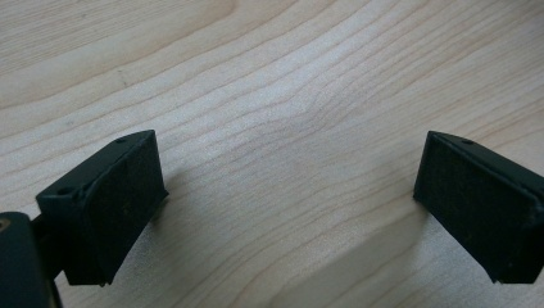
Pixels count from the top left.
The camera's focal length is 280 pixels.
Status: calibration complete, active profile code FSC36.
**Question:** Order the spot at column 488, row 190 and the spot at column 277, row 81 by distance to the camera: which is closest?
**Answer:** Between the spot at column 488, row 190 and the spot at column 277, row 81, the lens is nearest to the spot at column 488, row 190.

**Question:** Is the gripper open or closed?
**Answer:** The gripper is open.

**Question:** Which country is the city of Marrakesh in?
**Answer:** Morocco

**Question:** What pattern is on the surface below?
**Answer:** Wavy wood grain lines

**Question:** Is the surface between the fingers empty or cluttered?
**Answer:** The surface between the fingers is empty.

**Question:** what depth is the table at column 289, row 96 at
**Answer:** The table at column 289, row 96 lies at roughly 13.1 cm from the camera.

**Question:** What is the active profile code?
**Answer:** The active profile code is FSC36.

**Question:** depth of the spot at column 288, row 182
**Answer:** The depth of the spot at column 288, row 182 is 12.0 cm.

